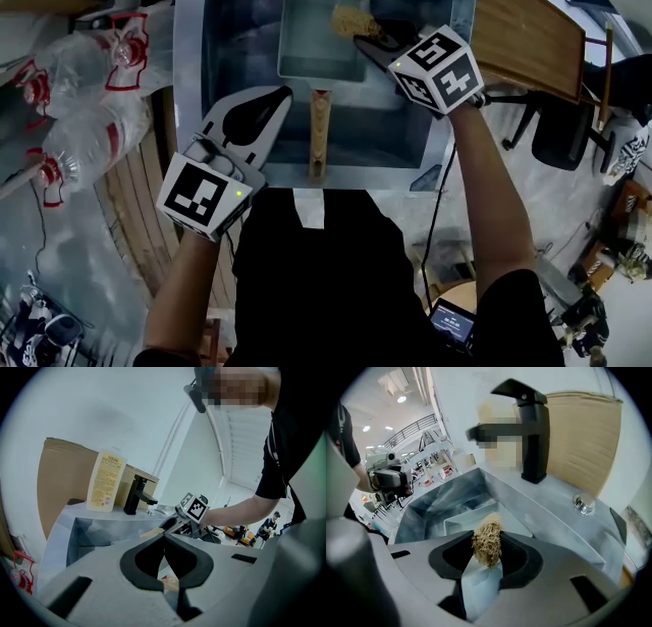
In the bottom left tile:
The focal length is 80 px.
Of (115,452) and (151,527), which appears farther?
(151,527)

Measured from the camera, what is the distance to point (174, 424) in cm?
42.5

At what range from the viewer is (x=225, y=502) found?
3264 mm

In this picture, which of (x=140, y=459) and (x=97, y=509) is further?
(x=140, y=459)

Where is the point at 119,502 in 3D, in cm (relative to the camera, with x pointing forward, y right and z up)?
(35.7, -21.9, -3.4)

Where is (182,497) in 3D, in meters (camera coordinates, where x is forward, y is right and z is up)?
(1.181, 0.300, -0.026)

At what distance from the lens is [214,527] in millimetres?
1185

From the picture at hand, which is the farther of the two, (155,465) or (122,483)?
(155,465)

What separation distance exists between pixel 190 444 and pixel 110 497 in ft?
3.534

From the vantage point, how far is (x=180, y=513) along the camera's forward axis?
260 mm

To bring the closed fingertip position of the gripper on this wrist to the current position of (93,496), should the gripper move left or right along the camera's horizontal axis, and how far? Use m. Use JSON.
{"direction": "left", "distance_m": 0.229}

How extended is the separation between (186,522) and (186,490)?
1032 millimetres

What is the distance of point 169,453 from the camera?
1.540ft

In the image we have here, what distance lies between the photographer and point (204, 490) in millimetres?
1750

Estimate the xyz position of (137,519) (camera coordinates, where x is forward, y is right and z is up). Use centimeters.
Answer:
(30.7, -10.8, -10.2)

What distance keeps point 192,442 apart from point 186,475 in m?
0.485

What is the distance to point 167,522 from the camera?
29.3cm

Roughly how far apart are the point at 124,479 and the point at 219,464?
281.4 centimetres

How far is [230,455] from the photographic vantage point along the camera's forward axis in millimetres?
1923

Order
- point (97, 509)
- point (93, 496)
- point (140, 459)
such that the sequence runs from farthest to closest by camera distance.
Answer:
point (140, 459), point (97, 509), point (93, 496)

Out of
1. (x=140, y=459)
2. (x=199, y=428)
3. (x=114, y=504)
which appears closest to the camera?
(x=114, y=504)

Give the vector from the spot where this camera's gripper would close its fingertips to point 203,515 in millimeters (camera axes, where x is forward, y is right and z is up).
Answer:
(111, 119, -11)

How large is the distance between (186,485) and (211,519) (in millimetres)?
948

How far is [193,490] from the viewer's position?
1.348 m

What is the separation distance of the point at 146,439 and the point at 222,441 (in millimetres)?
2262

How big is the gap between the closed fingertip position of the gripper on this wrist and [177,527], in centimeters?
13.4

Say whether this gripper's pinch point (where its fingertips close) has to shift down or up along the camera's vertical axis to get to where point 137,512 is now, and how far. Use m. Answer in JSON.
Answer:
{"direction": "down", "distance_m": 0.034}
